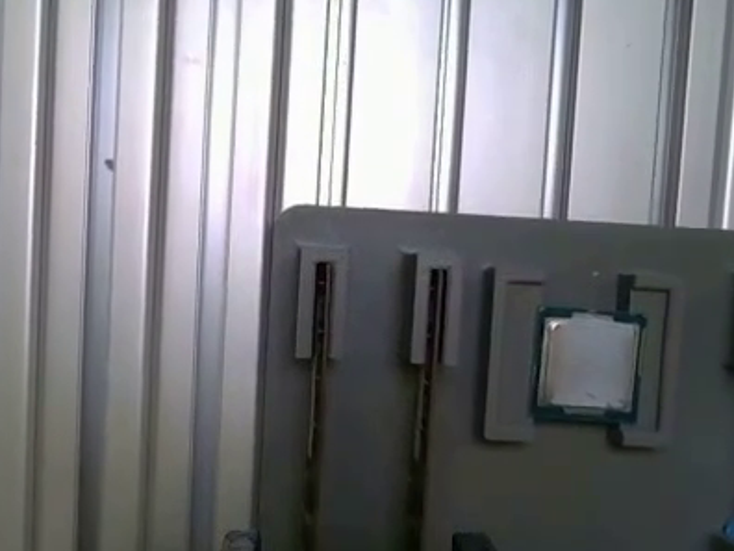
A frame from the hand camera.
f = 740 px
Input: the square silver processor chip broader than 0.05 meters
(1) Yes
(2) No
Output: 2
